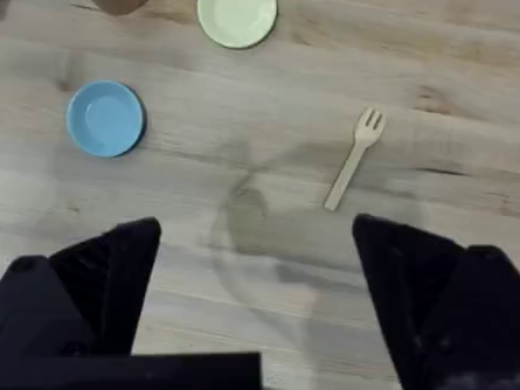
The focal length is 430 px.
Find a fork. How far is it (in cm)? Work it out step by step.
Location: (353, 159)
Endpoints: (332, 210), (377, 110)
Span in the image = √((377 − 332)² + (210 − 110)²) = 110 px
Actual span ≈ 11.3 cm
Depth = focal length × actual span ÷ span in the image = 430 × 11.3 ÷ 110 = 44.2 cm
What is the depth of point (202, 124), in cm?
44.6
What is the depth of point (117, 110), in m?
0.444
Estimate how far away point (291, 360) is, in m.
0.460
